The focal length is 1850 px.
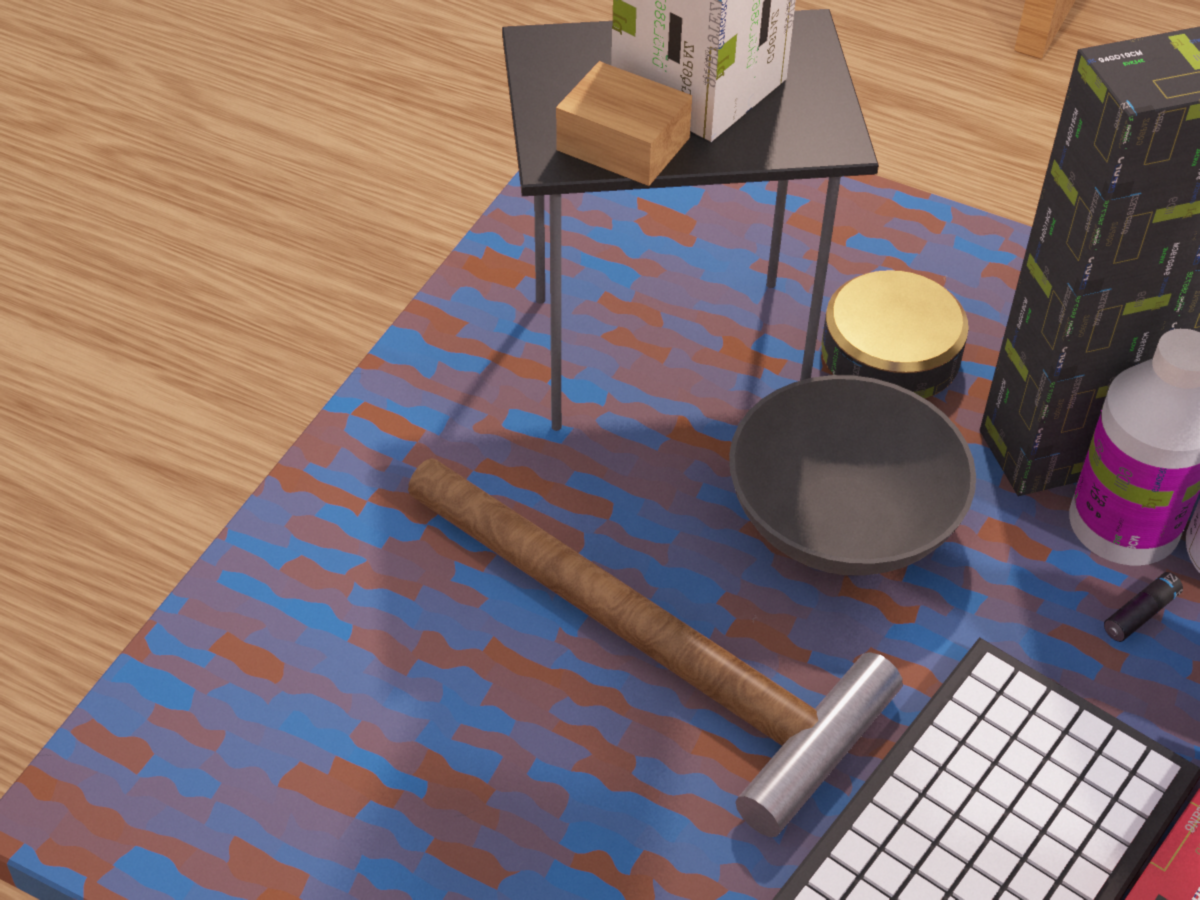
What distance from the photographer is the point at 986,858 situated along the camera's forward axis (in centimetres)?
88.9

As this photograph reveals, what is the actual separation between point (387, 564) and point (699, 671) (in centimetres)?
18.9

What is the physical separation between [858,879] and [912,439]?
0.908 ft

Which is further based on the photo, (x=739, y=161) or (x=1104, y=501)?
(x=1104, y=501)

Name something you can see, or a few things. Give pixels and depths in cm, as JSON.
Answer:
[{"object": "bottle", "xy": [1144, 458], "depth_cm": 96.4}, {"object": "hammer", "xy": [682, 651], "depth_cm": 95.7}]

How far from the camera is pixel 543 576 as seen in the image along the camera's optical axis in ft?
3.27

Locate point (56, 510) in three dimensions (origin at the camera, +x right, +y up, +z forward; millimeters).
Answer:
(-532, -59, 1807)

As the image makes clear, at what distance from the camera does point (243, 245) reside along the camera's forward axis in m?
2.06

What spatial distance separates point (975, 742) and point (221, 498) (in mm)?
1056

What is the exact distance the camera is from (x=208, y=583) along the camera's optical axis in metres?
1.01

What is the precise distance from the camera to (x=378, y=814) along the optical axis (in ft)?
3.02

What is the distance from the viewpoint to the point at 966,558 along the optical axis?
1.03 m

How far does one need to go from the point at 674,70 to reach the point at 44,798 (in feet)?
1.59

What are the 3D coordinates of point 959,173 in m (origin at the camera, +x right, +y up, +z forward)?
(0.419, 0.322, 2.154)

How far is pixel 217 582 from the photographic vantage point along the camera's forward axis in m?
1.01

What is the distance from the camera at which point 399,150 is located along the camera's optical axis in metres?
2.17

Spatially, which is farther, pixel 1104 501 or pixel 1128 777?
pixel 1104 501

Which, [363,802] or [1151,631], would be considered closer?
[363,802]
